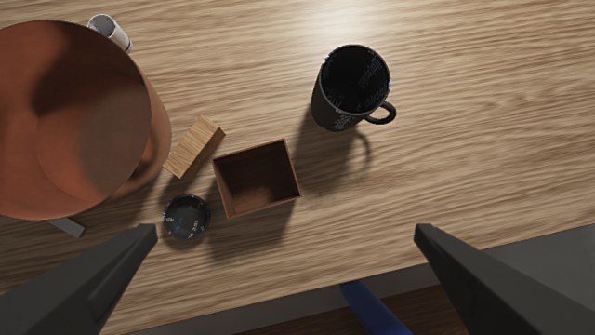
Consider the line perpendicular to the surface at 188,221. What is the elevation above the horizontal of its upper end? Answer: approximately 90 deg
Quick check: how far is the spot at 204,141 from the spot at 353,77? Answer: approximately 0.25 m
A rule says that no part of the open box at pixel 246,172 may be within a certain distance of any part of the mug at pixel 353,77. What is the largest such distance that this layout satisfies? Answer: approximately 0.07 m
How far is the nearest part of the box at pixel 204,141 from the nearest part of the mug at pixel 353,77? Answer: approximately 0.14 m
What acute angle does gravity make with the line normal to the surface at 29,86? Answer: approximately 80 deg
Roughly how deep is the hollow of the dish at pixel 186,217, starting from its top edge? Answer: approximately 0.02 m
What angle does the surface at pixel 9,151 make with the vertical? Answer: approximately 10 deg
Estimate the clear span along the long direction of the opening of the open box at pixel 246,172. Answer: approximately 0.10 m
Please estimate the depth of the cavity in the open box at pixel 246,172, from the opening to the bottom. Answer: approximately 0.08 m
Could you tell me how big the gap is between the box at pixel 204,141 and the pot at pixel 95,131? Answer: approximately 0.01 m
